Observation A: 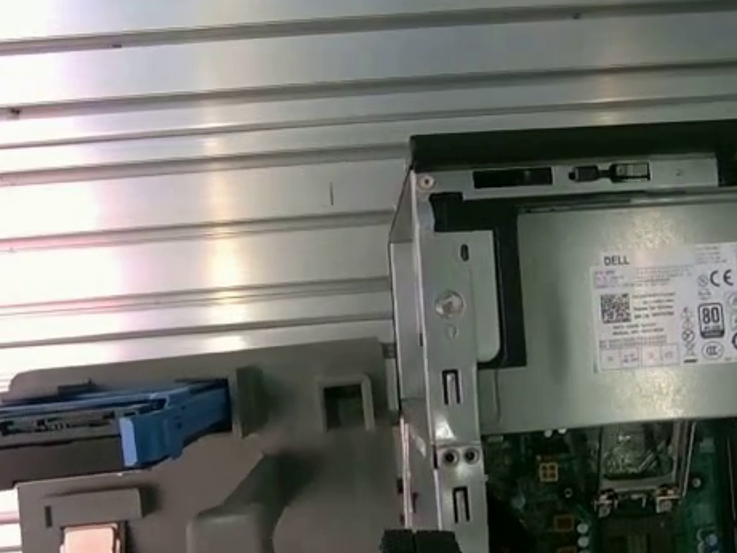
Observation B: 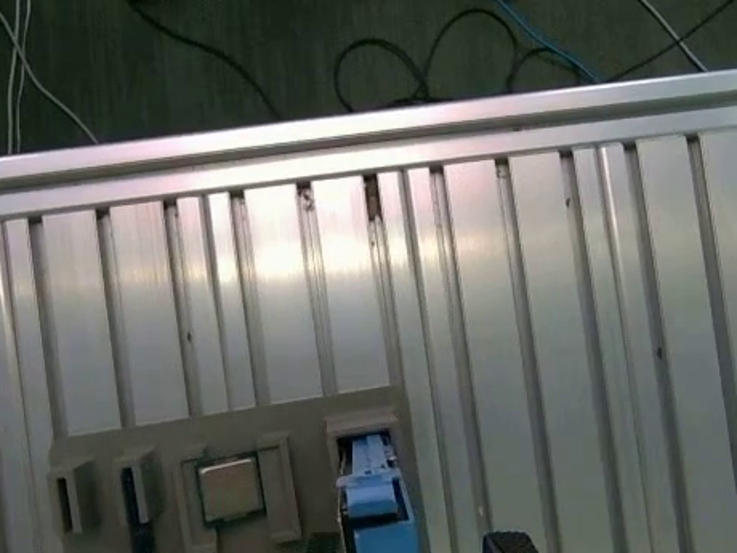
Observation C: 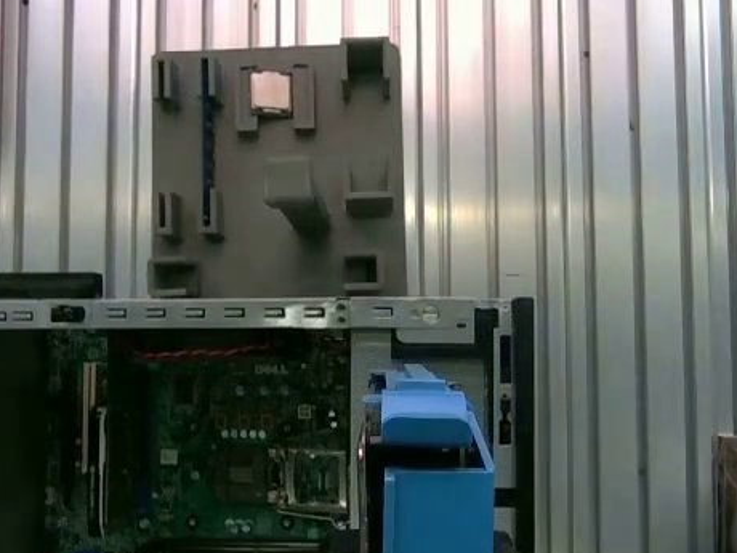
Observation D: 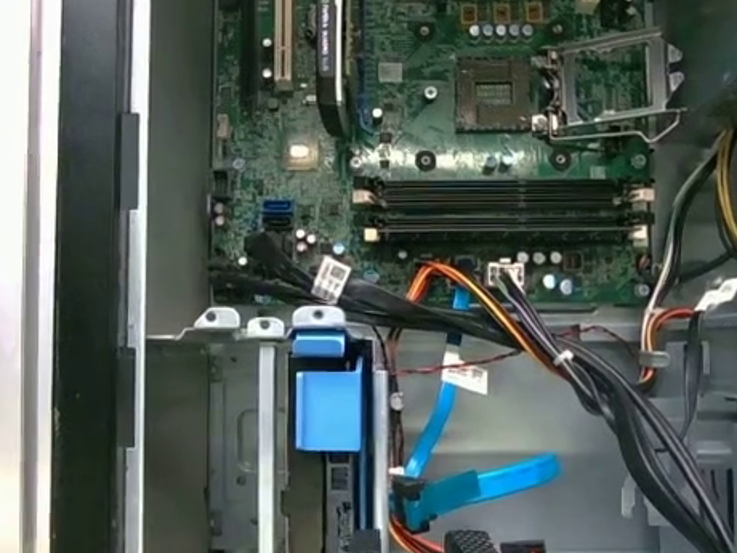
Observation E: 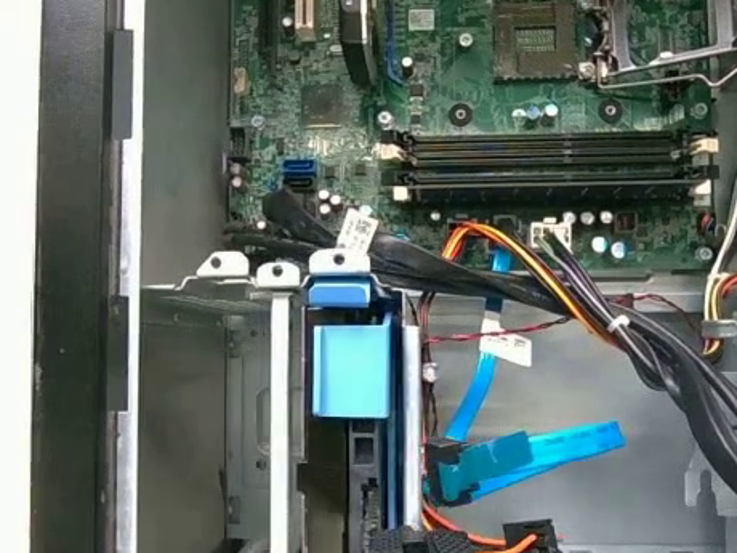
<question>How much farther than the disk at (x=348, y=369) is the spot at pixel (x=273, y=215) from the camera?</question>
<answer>112 millimetres.</answer>
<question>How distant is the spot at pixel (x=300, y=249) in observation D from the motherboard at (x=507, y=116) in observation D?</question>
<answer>137 millimetres.</answer>
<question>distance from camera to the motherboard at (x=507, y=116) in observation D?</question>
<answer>359 millimetres.</answer>
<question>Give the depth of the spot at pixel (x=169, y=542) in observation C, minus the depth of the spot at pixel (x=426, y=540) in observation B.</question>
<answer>128 millimetres.</answer>
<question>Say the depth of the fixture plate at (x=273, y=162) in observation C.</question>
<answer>391 millimetres.</answer>
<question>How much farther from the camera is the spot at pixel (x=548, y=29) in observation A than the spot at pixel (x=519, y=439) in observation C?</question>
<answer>56 millimetres.</answer>
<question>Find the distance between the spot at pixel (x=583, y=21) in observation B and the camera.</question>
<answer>1275 millimetres.</answer>
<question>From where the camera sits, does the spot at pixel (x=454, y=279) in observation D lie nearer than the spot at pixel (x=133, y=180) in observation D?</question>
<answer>No.</answer>
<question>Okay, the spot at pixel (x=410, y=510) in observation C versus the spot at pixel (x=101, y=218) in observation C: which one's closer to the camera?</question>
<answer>The spot at pixel (x=410, y=510) in observation C.</answer>
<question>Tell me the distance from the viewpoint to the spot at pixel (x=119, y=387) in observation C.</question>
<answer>448 millimetres.</answer>
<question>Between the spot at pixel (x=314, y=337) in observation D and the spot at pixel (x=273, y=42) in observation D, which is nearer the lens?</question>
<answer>The spot at pixel (x=314, y=337) in observation D.</answer>
